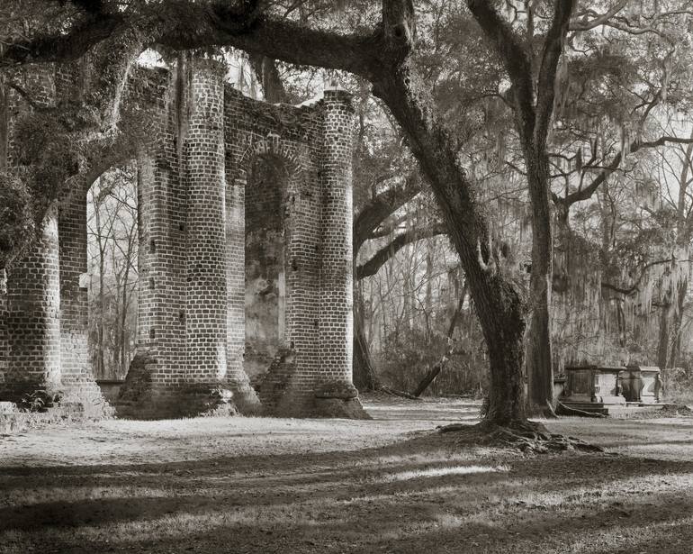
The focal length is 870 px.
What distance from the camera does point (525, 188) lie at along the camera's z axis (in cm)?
2412

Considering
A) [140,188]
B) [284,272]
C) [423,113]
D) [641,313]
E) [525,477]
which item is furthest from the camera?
[641,313]

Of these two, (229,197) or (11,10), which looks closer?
(11,10)

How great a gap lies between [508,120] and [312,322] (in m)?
7.43

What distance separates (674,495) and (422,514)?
116 inches

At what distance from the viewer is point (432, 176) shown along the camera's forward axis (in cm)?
1234

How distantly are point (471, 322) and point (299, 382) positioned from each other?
36.7 feet

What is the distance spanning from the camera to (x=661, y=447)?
13242 millimetres

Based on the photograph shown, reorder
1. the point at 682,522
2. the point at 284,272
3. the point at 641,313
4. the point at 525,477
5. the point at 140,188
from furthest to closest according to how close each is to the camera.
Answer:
1. the point at 641,313
2. the point at 284,272
3. the point at 140,188
4. the point at 525,477
5. the point at 682,522

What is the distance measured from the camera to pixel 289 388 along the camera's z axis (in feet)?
60.2

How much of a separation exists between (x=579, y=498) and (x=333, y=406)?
32.4 feet

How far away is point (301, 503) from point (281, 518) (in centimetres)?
64

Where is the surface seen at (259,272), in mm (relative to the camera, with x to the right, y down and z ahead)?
(-2092, -108, 20969)

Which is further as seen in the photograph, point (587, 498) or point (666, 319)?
point (666, 319)

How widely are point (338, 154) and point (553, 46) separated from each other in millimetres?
5318

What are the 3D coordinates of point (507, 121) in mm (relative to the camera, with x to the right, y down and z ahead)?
(4011, -3887, 21734)

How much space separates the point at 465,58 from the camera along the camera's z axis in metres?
21.1

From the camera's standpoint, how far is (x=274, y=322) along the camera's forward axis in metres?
20.8

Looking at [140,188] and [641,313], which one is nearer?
[140,188]

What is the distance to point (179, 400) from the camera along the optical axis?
648 inches

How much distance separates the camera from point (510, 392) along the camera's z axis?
12695 millimetres

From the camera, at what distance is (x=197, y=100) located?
16859 millimetres

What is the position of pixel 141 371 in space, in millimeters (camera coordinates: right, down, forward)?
(-3899, 1800, 16578)
